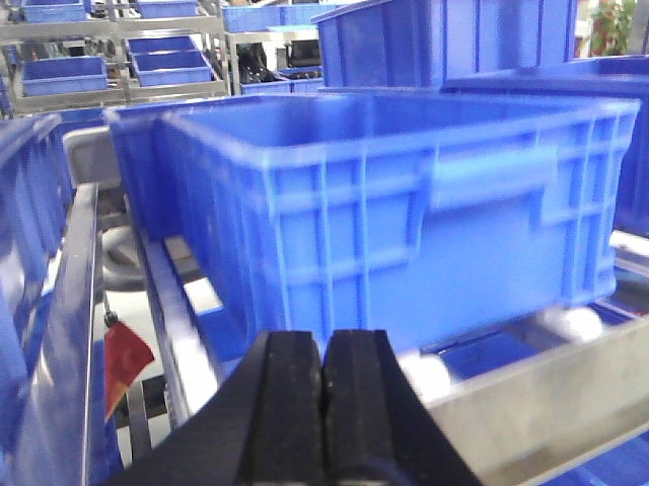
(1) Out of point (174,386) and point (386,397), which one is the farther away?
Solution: point (174,386)
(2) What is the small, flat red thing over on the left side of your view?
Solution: A red tag or card-like piece
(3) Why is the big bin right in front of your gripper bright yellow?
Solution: It isn't yellow; the bin in front of my gripper is blue.
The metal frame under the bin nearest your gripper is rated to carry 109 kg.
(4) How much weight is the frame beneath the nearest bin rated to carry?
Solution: 109 kg
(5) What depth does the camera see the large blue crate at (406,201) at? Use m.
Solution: 0.320
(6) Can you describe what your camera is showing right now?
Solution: My dark gripper is in front of a blue plastic bin on a metal frame, with more blue bins and metal racks around and behind it.
